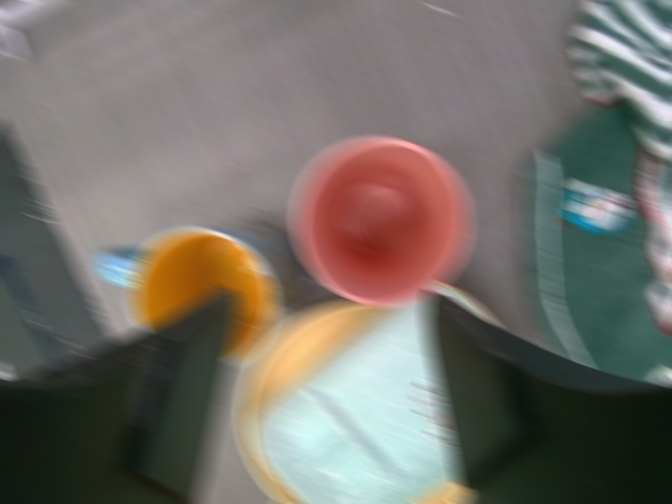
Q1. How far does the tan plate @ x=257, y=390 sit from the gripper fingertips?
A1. 21.9 cm

